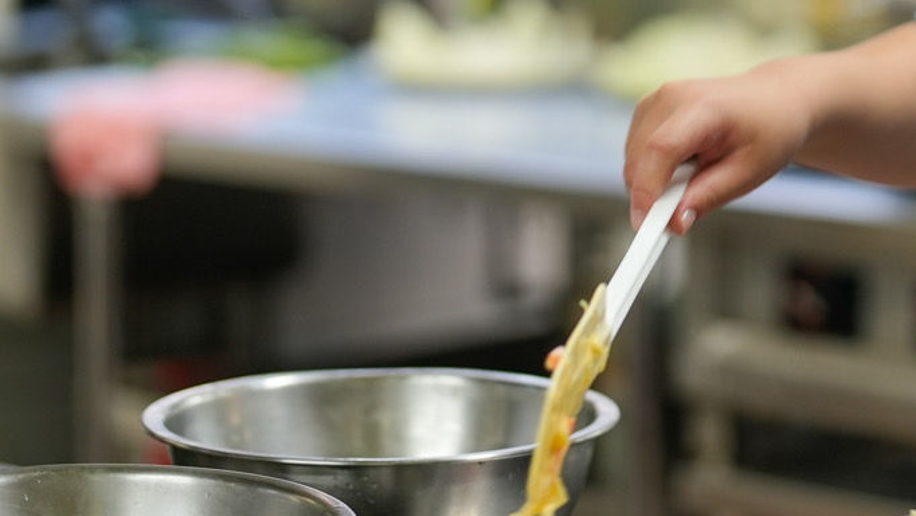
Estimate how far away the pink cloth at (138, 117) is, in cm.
380.3
